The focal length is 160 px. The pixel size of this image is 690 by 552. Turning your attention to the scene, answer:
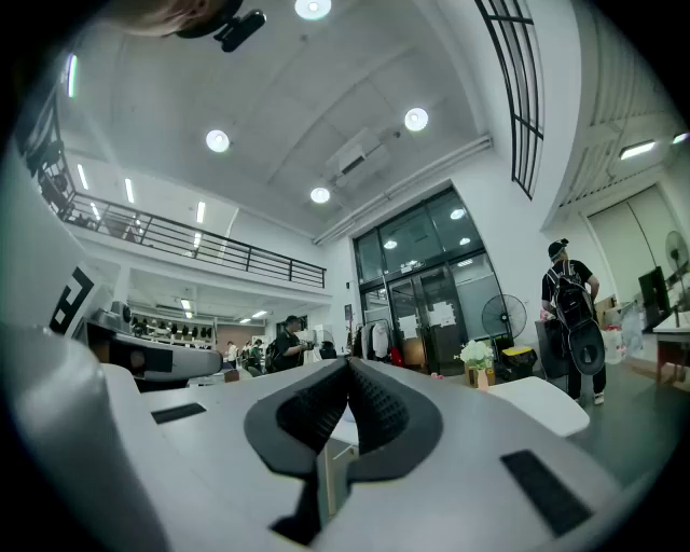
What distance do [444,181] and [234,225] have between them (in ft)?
20.537

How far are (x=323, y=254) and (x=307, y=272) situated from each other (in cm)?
123.9

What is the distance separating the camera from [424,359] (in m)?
3.638

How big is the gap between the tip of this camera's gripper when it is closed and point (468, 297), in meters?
4.205

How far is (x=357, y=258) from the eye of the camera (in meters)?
5.907

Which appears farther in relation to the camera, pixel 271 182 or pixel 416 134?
pixel 271 182

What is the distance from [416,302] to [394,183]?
11.918 ft

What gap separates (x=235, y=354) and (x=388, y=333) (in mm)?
6728

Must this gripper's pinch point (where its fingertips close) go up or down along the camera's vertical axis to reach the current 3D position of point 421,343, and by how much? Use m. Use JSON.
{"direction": "down", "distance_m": 1.548}

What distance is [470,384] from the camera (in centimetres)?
213.6

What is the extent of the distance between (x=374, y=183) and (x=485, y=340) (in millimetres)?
5521

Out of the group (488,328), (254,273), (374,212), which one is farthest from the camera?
(374,212)

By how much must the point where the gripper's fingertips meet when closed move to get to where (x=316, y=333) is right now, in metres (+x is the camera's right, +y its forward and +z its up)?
(-1.161, 5.387, -1.827)

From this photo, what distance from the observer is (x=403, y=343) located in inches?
161.43

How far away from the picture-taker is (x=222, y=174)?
3.905m

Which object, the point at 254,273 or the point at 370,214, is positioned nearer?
the point at 254,273

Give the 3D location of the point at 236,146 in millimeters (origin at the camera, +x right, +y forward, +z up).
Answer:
(-3359, 3443, 3981)

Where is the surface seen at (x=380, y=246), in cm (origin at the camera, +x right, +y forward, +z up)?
(100.5, 531.7, 112.1)

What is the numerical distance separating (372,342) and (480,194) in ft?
15.318

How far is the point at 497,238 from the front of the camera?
2773 millimetres

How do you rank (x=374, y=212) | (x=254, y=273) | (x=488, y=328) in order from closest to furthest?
(x=488, y=328)
(x=254, y=273)
(x=374, y=212)

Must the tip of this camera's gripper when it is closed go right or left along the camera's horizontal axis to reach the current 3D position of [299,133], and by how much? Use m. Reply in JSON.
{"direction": "left", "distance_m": 1.385}

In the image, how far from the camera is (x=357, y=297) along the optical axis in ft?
17.327

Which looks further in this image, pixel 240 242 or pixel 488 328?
pixel 240 242

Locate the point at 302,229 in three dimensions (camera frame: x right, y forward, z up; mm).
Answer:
(-1813, 5953, 1948)

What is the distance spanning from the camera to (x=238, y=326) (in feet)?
24.743

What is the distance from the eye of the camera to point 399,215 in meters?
5.050
